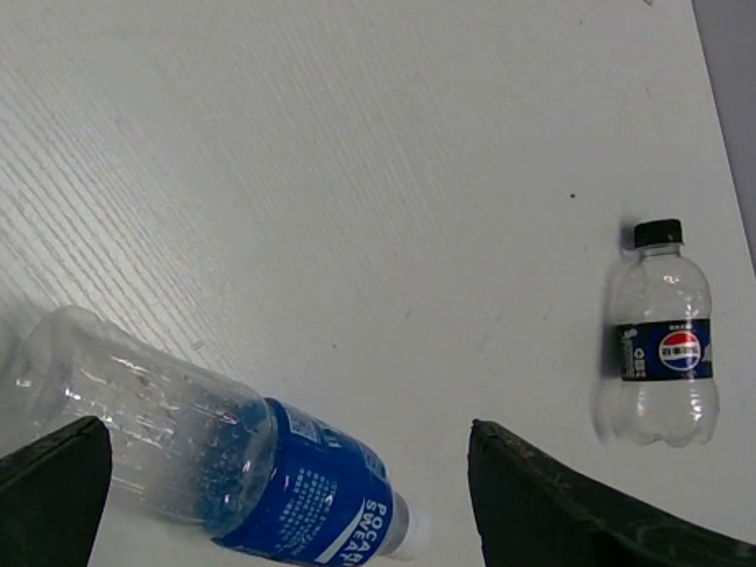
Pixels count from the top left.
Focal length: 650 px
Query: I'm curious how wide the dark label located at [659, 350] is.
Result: 38 mm
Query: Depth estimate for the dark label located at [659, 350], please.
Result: 430 mm
